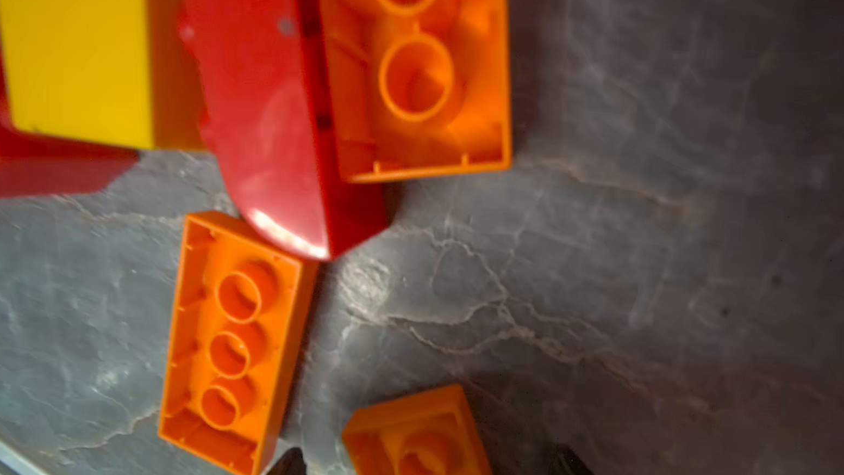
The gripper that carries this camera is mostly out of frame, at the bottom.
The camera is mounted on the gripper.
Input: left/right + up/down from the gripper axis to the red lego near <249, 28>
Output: Move the gripper 1.0 inches left and 3.6 inches up.
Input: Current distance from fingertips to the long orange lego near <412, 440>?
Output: The gap is 0.4 inches.
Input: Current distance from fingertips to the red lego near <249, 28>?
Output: The gap is 3.8 inches.
